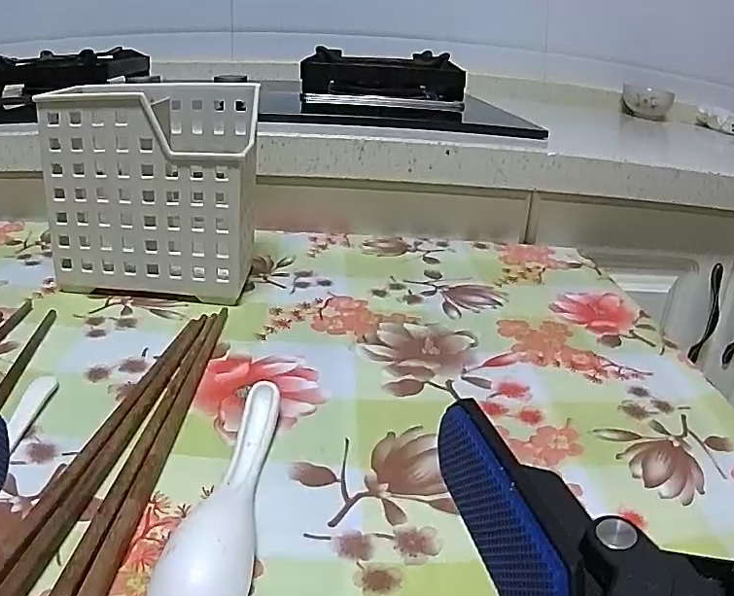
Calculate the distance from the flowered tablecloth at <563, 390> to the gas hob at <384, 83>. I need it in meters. 0.50 meters
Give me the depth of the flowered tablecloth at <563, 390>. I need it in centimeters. 35 centimeters
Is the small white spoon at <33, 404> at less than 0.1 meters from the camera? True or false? False
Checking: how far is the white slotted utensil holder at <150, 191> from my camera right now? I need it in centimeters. 37 centimeters
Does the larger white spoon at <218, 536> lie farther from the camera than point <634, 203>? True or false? False
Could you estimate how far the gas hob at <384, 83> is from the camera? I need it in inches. 28 inches
